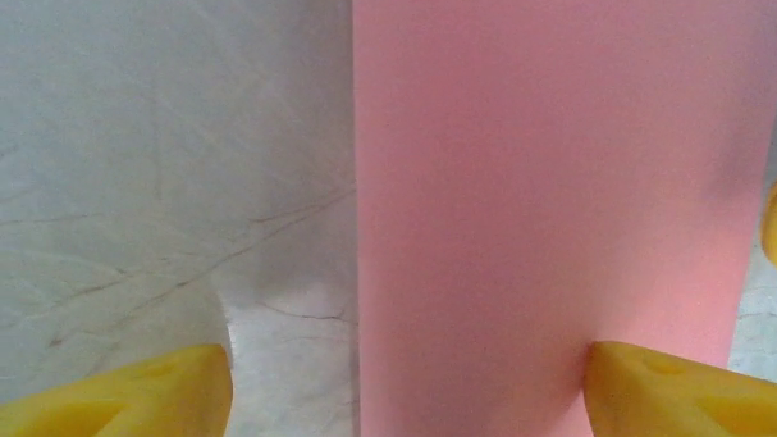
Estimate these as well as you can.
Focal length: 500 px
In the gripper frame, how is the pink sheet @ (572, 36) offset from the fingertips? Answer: 32 mm to the right / 55 mm up / 30 mm forward
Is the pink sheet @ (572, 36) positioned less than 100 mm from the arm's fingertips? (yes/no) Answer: Yes
